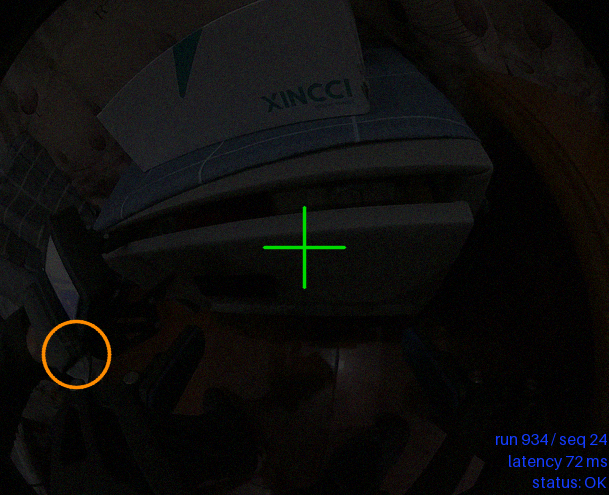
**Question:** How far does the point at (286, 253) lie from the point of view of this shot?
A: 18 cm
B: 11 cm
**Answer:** A

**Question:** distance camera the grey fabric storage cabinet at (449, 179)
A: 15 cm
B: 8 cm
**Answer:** A

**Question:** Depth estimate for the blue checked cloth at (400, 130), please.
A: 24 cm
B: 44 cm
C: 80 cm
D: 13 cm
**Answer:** D

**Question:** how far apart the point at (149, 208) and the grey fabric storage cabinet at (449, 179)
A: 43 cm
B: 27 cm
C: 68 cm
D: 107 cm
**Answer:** B

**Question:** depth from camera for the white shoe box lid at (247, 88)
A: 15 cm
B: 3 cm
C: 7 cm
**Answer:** A

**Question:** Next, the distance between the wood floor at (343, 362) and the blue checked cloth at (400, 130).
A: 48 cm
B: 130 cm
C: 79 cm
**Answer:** A

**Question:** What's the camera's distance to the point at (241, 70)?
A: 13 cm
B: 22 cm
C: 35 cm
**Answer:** A

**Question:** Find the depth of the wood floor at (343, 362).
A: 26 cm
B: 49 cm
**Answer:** B

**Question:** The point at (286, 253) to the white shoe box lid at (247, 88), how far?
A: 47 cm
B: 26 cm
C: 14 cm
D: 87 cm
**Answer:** C

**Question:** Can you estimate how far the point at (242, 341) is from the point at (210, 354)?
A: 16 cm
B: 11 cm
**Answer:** B

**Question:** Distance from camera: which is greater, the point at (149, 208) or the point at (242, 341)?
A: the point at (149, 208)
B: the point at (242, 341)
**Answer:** B

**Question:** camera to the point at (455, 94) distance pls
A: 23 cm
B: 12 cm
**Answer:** A

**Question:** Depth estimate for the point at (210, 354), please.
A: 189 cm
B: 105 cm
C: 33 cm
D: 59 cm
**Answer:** D

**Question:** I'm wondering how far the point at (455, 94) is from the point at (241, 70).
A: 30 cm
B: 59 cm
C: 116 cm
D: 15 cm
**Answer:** A

